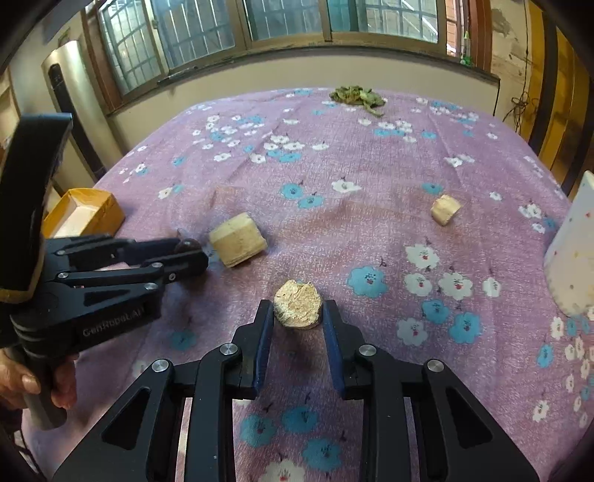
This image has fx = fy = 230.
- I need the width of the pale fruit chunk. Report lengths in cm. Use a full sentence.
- The pale fruit chunk measures 2.6 centimetres across.
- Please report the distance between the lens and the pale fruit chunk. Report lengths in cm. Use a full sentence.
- The estimated depth of the pale fruit chunk from the camera is 12.0 centimetres.
